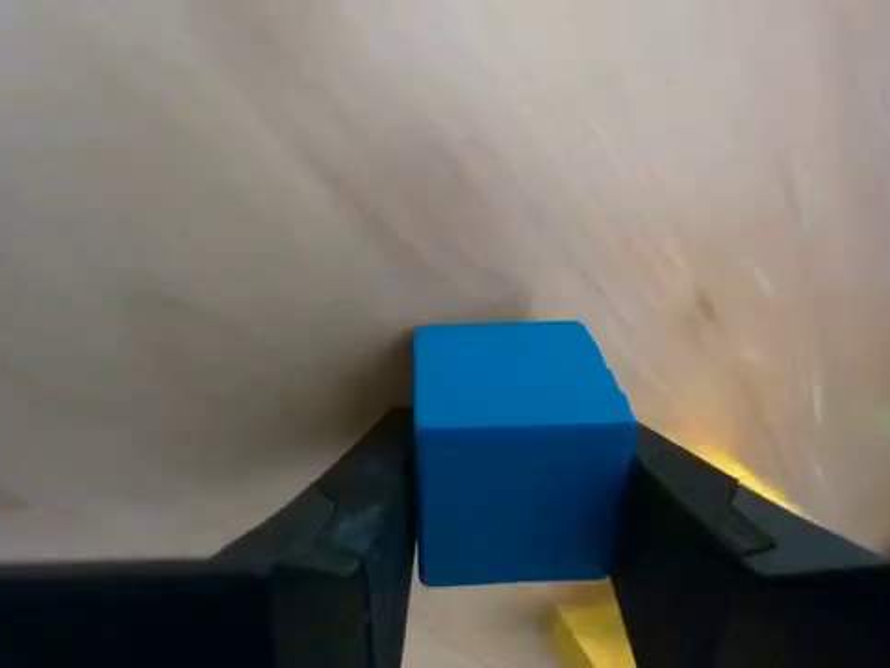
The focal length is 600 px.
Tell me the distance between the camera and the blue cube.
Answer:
Estimated at 0.080 m.
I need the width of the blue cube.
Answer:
Approximately 0.030 m.
